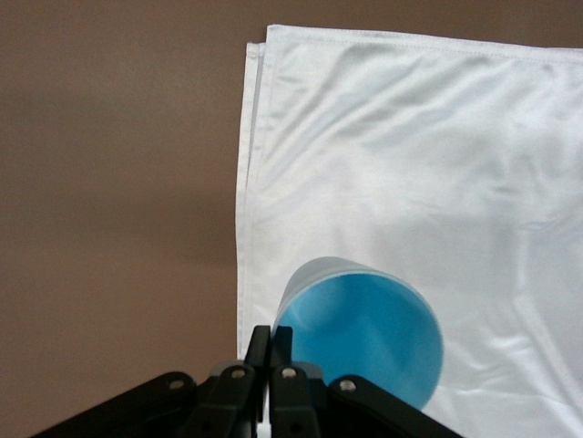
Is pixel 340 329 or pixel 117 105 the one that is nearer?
pixel 340 329

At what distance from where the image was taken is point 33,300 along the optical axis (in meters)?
0.400

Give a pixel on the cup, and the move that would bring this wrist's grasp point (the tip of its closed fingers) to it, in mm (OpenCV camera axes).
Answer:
[361, 340], offset (52, 12, 57)

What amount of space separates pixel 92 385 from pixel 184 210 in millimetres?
261

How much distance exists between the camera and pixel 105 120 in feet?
1.110

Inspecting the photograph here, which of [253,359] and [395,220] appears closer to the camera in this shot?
[253,359]

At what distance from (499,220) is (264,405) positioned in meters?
0.302

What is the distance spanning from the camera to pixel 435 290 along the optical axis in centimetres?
36.3

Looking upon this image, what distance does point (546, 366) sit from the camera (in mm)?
379

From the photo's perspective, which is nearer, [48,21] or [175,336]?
[48,21]

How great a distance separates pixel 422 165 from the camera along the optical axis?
12.95 inches

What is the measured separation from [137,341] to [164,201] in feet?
0.571

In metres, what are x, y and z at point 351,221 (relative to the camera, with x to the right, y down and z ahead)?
(0.056, -0.002, 0.349)

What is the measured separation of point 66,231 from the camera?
1.226ft

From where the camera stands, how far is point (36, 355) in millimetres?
421

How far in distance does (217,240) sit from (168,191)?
70 mm

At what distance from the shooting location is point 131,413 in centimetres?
9.6

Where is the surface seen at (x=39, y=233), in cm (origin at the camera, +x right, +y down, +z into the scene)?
(-27.4, 1.1, 37.6)
